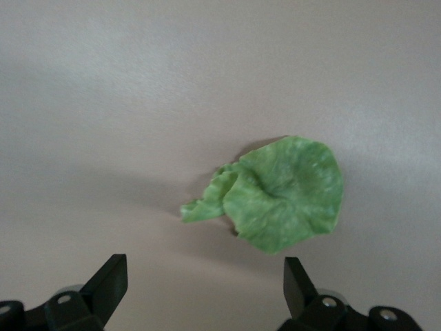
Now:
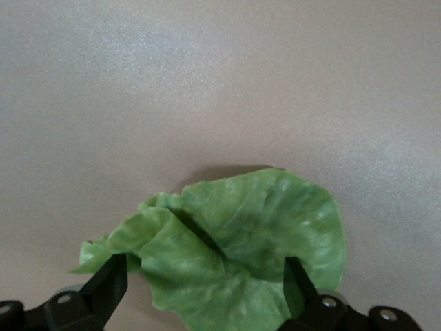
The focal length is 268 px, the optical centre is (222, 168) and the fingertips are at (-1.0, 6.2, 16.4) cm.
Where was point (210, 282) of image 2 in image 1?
[266, 211]
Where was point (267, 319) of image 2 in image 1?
[302, 230]
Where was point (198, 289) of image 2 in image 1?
[260, 217]
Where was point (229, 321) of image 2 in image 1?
[281, 235]
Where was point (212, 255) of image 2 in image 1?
[264, 194]
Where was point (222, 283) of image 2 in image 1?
[272, 211]
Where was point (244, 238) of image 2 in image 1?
[281, 181]
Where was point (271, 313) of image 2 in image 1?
[304, 226]
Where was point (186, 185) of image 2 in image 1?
[241, 155]
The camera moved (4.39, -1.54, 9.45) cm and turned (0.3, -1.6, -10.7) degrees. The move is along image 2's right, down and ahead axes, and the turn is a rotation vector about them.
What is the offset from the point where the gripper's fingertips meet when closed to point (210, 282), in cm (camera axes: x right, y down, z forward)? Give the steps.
In image 1: (266, 211)
Lens distortion: small
Without the rotation = (266, 211) rotated by (-0.3, 1.6, 10.7) degrees = (265, 221)
Parallax in y = 221 − 282 = -61 px
Pixels from centre = 221 − 168 = 53 px
Depth = (focal length × move down − pixels from centre × move ahead) ÷ parallax = (268 × (-1.54) − 53 × 9.45) ÷ (-61) = (-412.72 − 500.85) ÷ (-61) = -913.57 ÷ (-61) = 15.0 cm
Right of the camera = (x − centre x) × depth ÷ focal length = (210 − 222) × 15.0 ÷ 268 = -0.7 cm
Down from the camera = (y − centre y) × depth ÷ focal length = (282 − 168) × 15.0 ÷ 268 = 6.4 cm
From the fingertips = (right, down, depth) − fingertips = (-0.7, 6.4, 15.0) − (-1.0, 6.2, 16.4) = (0.3, 0.2, -1.4) cm
Would closing now pinch that exact spot? yes
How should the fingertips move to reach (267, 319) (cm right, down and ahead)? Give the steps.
In image 1: (302, 230)
Lens distortion: small
Without the rotation = (302, 230) rotated by (-0.3, 1.6, 10.7) degrees = (297, 247)
Parallax in y = 247 − 319 = -72 px
Pixels from centre = 247 − 168 = 79 px
Depth = (focal length × move down − pixels from centre × move ahead) ÷ parallax = (268 × (-1.54) − 79 × 9.45) ÷ (-72) = (-412.72 − 746.55) ÷ (-72) = -1159.27 ÷ (-72) = 16.1 cm
Right of the camera = (x − centre x) × depth ÷ focal length = (267 − 222) × 16.1 ÷ 268 = 2.7 cm
Down from the camera = (y − centre y) × depth ÷ focal length = (319 − 168) × 16.1 ÷ 268 = 9.1 cm
From the fingertips = (right, down, depth) − fingertips = (2.7, 9.1, 16.1) − (-1.0, 6.2, 16.4) = (3.7, 2.9, -0.3) cm
Would closing now pinch that exact spot? no
